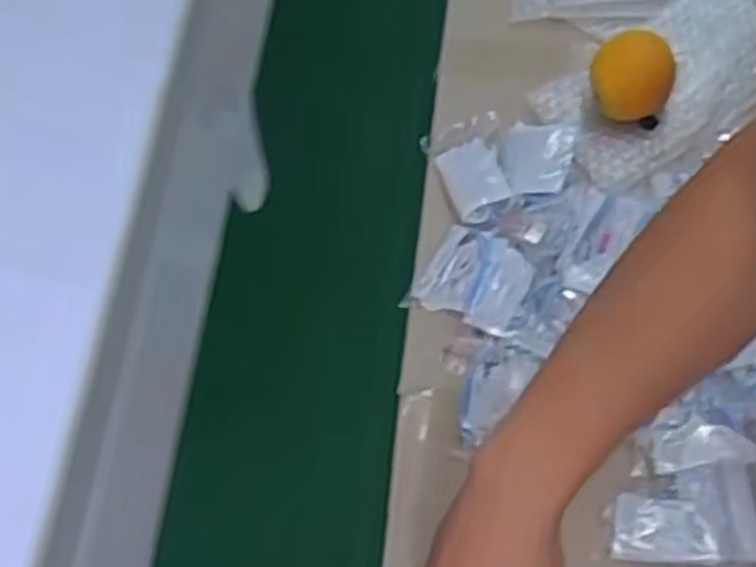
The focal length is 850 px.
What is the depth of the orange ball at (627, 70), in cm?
70.5
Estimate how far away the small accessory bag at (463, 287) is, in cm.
66.6
